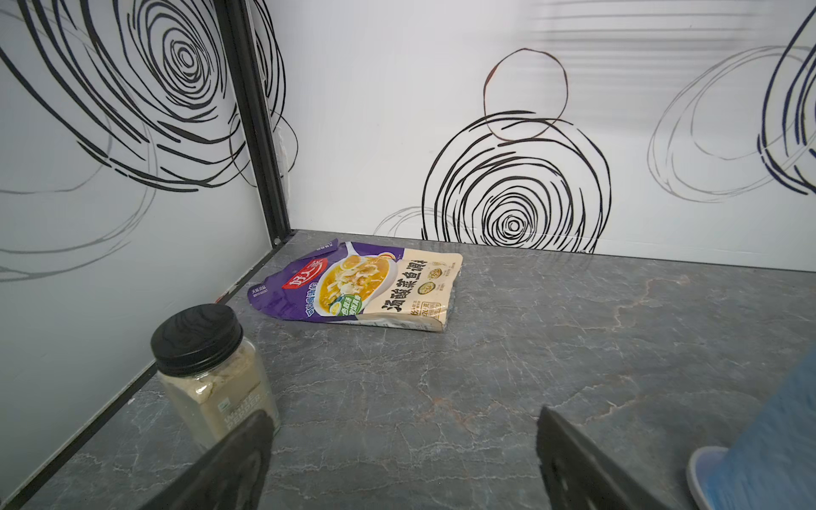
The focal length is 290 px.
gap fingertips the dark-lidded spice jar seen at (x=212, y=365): 125 millimeters
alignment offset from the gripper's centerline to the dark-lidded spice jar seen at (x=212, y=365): left: 107 millimeters, down: 34 millimeters
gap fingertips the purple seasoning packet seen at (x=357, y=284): 256 millimeters
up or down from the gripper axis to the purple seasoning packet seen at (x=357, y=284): down
